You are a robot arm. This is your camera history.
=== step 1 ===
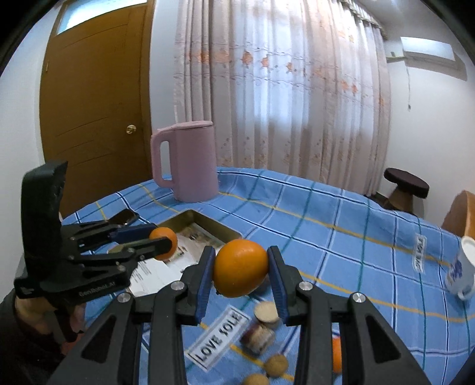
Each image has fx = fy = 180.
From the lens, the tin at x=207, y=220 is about thirty-five centimetres away.
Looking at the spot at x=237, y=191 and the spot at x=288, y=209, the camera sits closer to the spot at x=288, y=209.
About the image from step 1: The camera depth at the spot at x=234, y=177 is fifty-six centimetres.
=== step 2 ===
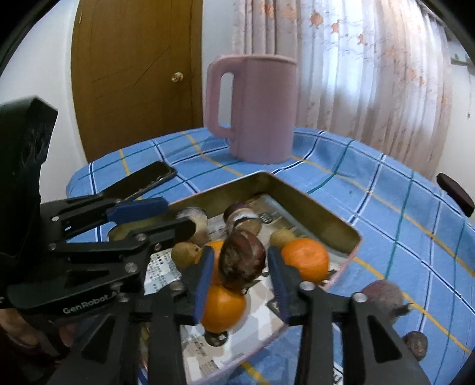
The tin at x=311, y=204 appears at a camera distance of eighteen centimetres.
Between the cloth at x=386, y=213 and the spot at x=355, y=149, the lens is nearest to the cloth at x=386, y=213.
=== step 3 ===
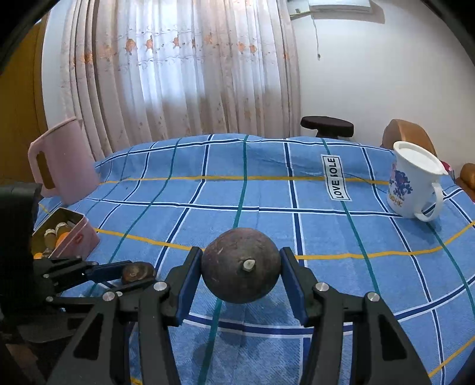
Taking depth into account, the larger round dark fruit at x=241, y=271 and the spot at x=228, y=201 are eighteen centimetres apart.
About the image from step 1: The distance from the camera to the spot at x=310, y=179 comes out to one hundred forty-three centimetres.
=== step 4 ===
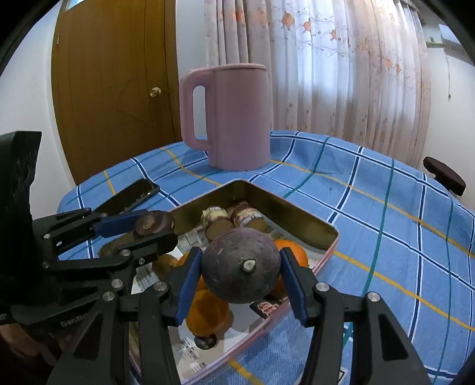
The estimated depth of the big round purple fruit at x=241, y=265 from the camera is nine centimetres.
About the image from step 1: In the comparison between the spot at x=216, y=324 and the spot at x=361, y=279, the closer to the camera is the spot at x=216, y=324.
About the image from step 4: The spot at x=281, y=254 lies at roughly eleven centimetres from the camera.
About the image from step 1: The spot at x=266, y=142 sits one hundred twenty-two centimetres from the camera.
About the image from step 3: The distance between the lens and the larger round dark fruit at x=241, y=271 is nine centimetres.
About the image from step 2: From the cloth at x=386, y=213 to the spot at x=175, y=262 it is thirty-one centimetres.
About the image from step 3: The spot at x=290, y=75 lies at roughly one hundred seventy-four centimetres from the camera.
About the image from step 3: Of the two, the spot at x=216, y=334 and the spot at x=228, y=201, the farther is the spot at x=228, y=201.
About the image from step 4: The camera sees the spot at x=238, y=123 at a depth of thirty-one centimetres.
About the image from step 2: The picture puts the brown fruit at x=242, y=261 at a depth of eleven centimetres.
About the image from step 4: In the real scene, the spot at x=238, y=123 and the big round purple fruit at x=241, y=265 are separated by twenty-nine centimetres, point to point.
